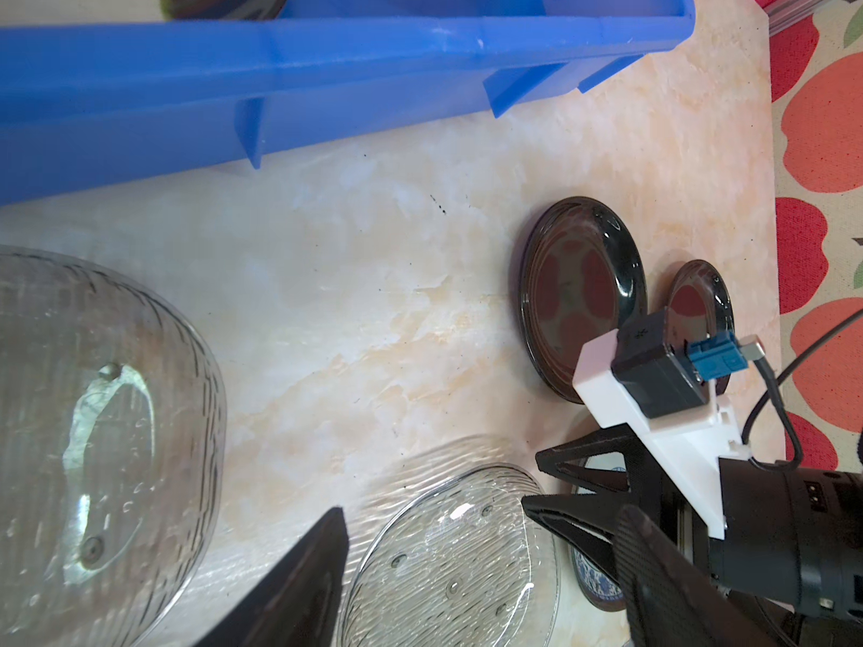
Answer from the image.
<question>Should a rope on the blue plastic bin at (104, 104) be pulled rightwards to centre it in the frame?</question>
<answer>yes</answer>
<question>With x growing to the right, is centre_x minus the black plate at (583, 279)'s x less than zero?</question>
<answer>yes</answer>
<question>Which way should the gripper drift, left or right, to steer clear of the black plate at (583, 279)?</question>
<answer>left</answer>
